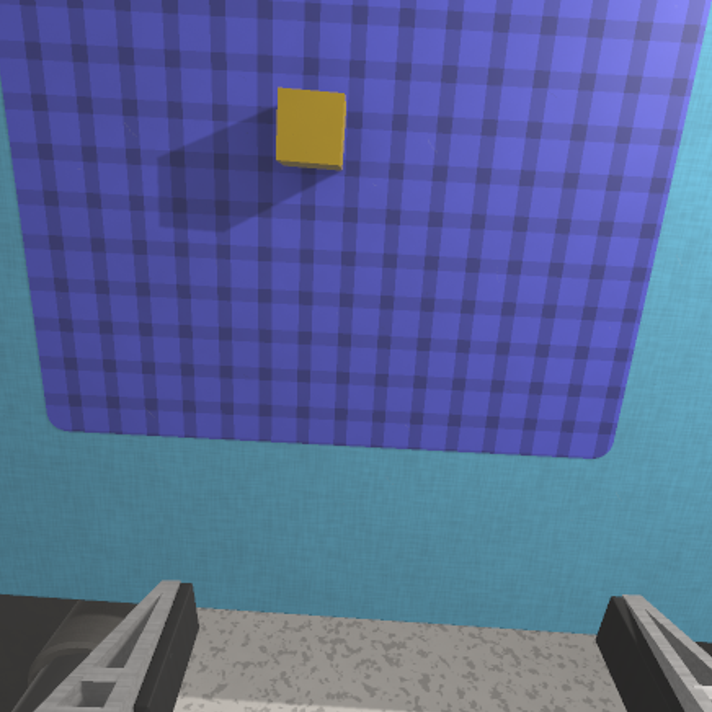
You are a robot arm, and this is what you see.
| TCP line-up move for the cube | Left by 3.1 cm, then up by 6.6 cm. |
| the spot at pixel (139, 110) horizontal side vs hand | Left. |
| gripper-frame vertical shift to the spot at pixel (139, 110) | Up by 7.4 cm. |
